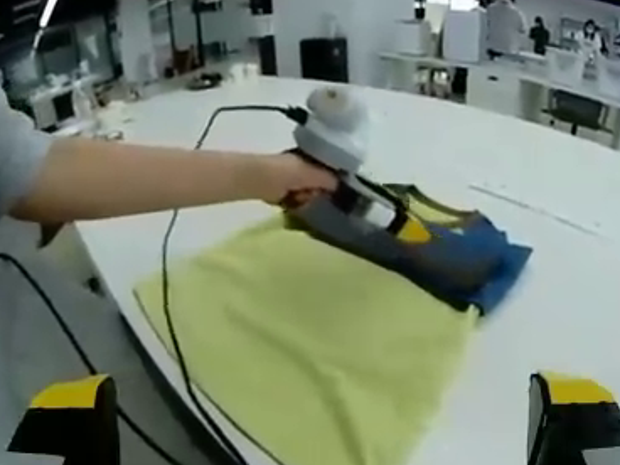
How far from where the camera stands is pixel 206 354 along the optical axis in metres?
0.336

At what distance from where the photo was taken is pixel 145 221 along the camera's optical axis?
1.870ft

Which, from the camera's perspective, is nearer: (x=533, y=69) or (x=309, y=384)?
(x=309, y=384)

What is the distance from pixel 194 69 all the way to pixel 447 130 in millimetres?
5770

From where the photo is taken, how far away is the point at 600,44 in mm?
3513

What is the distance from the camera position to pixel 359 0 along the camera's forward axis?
2485mm

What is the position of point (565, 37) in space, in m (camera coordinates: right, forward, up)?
(4.309, 4.216, 3.296)

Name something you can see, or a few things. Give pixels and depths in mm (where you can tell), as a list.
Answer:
- yellow template sheet (312, 342): 341 mm
- black cable (171, 324)
- garment (472, 261): 409 mm

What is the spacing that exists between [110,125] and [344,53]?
2217mm

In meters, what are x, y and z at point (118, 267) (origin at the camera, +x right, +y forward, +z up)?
(-0.279, 0.466, -0.051)

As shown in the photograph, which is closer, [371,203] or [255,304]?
[371,203]

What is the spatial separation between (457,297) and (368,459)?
20.4cm

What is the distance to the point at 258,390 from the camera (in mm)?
299

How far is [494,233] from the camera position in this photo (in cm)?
45.1

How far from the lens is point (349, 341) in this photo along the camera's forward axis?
1.112ft

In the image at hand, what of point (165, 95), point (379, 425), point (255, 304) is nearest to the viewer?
point (379, 425)

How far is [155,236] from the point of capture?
20.77 inches

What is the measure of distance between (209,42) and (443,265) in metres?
6.291
